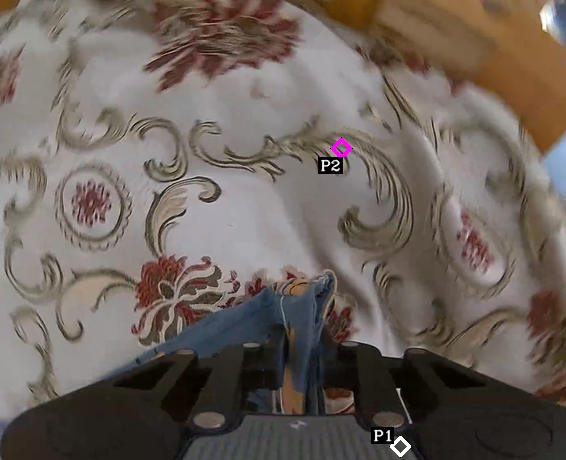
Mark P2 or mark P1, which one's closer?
mark P1
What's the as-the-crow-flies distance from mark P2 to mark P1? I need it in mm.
roughly 184 mm
